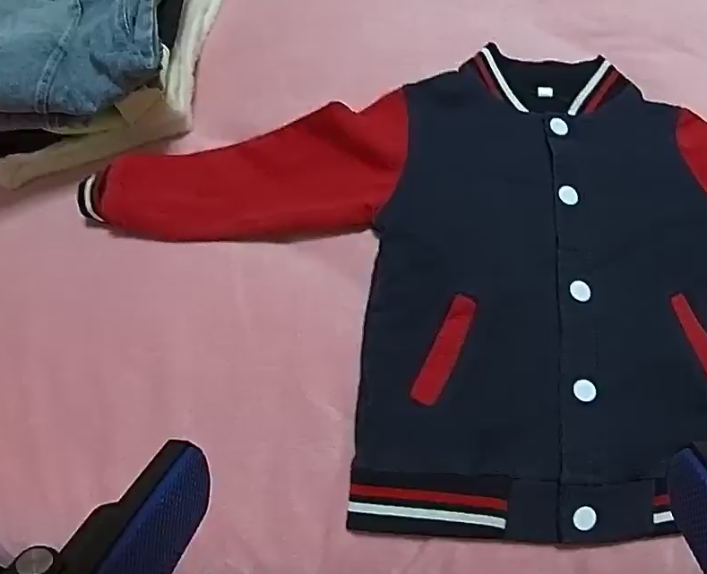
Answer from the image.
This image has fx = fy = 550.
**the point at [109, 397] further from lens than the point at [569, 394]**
Yep.

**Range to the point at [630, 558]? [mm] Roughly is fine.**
About 318 mm.

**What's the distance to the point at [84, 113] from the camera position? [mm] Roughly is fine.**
About 440 mm.

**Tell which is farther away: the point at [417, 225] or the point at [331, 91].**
The point at [331, 91].

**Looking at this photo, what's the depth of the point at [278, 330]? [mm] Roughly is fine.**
About 421 mm.

